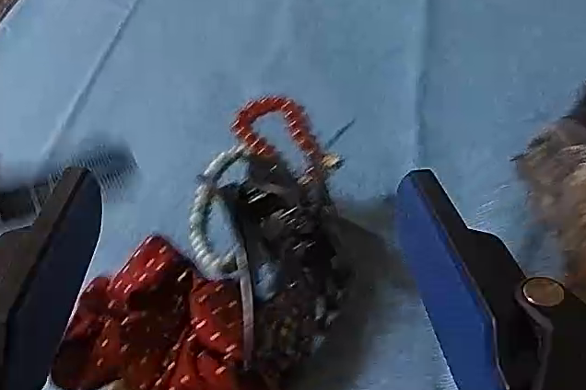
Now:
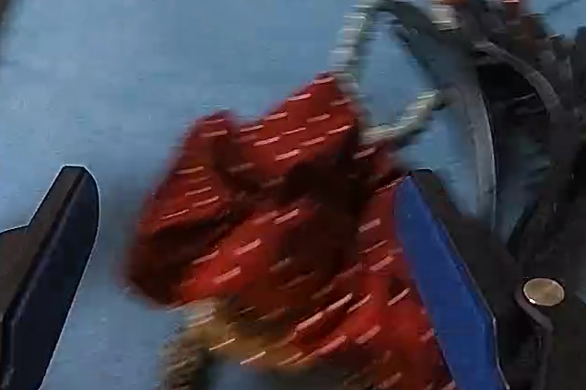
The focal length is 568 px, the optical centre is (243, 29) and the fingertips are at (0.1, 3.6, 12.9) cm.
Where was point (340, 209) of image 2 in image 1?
[168, 315]
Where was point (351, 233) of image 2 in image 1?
[179, 329]
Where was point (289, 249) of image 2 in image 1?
[126, 339]
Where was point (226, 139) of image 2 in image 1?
[103, 289]
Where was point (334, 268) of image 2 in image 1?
[164, 350]
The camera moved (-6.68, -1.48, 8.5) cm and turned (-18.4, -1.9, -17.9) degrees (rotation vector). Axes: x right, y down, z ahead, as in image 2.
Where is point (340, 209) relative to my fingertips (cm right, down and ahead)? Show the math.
In image 1: (168, 315)
Lens distortion: too large to triangulate
Depth by eye ≈ 12.6 cm
Right of the camera ≈ 2.3 cm
Down from the camera ≈ 4.2 cm
Offset = (right, down, depth) − fingertips = (2.3, 4.2, 12.6) − (0.1, 3.6, 12.9) = (2.2, 0.6, -0.3) cm
Between the fingers? maybe
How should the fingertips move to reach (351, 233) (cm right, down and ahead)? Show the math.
In image 1: (179, 329)
Lens distortion: too large to triangulate
Depth by eye ≈ 12.2 cm
Right of the camera ≈ 2.5 cm
Down from the camera ≈ 4.6 cm
Offset = (right, down, depth) − fingertips = (2.5, 4.6, 12.2) − (0.1, 3.6, 12.9) = (2.4, 1.0, -0.7) cm
Between the fingers? maybe
